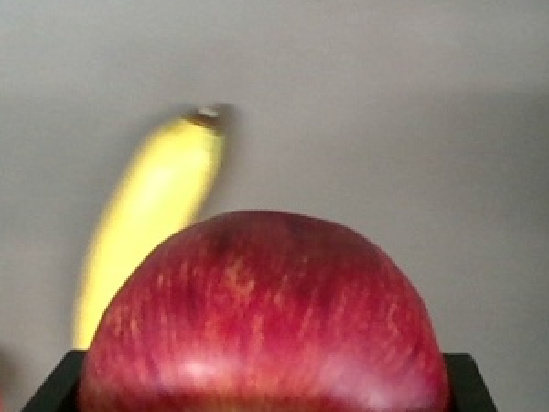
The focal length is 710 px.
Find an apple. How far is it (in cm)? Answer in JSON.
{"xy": [264, 400], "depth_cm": 11.3}
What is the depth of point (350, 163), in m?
0.364
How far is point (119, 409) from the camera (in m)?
0.118
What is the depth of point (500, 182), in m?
0.367
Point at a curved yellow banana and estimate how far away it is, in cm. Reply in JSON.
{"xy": [158, 198], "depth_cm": 32.9}
